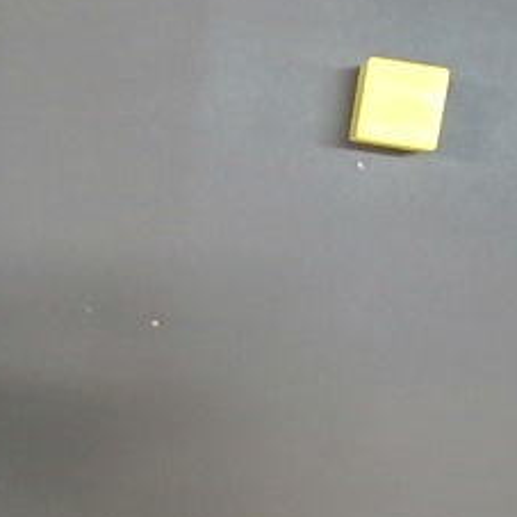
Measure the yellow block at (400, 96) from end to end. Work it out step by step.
True span ≈ 5.2 cm
Edges: (392, 149), (406, 61)
Span in pixels = √((406 − 392)² + (149 − 61)²) = 89 px
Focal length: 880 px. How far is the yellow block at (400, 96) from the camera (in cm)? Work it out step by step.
Depth = focal length × true span / span in pixels = 880 × 5.2 / 89 = 51.4 cm
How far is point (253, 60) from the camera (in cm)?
56.9
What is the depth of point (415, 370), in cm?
60.1
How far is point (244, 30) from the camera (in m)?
0.566
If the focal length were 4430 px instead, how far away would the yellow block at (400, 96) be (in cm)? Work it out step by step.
Depth = focal length × true span / span in pixels = 4430 × 5.2 / 89 = 258.8 cm
